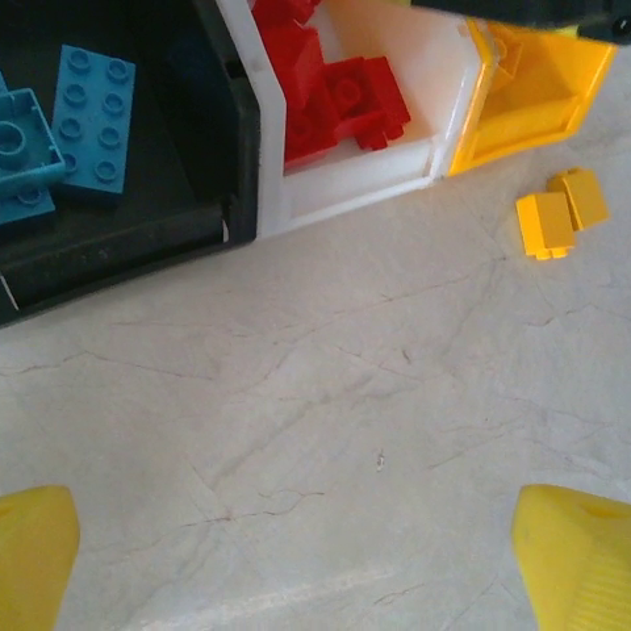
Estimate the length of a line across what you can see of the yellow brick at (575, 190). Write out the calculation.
Real span ≈ 4.1 cm
Edges: (566, 171), (592, 224)
Span in pixels = √((592 - 566)² + (224 - 171)²) = 59 px
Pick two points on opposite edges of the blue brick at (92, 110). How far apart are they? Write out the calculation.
Real span ≈ 6.6 cm
Edges: (83, 195), (99, 54)
Span in pixels = √((99 - 83)² + (195 - 54)²) = 142 px
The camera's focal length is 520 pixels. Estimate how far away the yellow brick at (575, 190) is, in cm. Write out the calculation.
Depth = focal length × real span / span in pixels = 520 × 4.1 / 59 = 36.1 cm
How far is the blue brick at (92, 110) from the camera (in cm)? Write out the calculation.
Depth = focal length × real span / span in pixels = 520 × 6.6 / 142 = 24.2 cm
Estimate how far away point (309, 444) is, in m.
0.269
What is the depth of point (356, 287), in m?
0.293
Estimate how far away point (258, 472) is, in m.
0.256
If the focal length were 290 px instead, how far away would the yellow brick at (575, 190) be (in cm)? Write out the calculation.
Depth = focal length × real span / span in pixels = 290 × 4.1 / 59 = 20.2 cm
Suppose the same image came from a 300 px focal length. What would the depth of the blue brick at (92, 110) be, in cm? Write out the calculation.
Depth = focal length × real span / span in pixels = 300 × 6.6 / 142 = 13.9 cm
